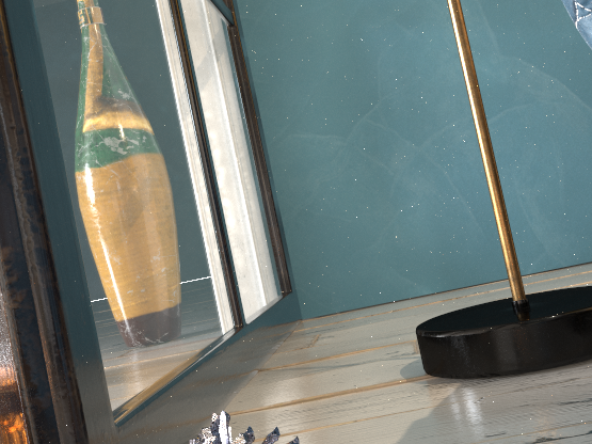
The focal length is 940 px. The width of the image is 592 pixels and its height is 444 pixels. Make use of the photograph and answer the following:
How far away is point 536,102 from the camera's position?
193 centimetres

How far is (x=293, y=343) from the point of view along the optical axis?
160cm

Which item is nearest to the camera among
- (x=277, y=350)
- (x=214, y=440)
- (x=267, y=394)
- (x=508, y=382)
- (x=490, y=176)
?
(x=214, y=440)

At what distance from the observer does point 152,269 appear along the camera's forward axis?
91cm

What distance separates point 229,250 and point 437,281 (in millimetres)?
744

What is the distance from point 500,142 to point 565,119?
0.46ft

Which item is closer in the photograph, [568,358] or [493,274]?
[568,358]

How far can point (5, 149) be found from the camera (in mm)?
615

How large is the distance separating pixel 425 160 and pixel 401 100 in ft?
0.44

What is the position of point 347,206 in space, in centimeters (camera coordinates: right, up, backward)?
(11, 3, -197)

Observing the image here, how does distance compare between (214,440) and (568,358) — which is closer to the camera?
(214,440)

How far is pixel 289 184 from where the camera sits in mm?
1982

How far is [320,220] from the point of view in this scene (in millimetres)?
1977

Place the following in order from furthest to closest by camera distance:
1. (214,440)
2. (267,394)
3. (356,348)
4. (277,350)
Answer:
(277,350) → (356,348) → (267,394) → (214,440)

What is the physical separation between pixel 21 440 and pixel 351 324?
3.70ft

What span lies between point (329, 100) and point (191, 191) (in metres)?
0.86

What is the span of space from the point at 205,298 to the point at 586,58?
3.76 feet

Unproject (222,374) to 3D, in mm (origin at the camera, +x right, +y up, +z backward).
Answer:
(-83, -172, -1079)

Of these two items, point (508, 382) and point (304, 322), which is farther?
point (304, 322)

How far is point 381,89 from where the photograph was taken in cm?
196

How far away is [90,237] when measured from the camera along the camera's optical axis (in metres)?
0.74

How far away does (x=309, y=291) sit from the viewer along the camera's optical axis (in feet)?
6.49

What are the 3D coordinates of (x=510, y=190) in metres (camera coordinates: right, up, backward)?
(0.44, 0.07, -1.94)
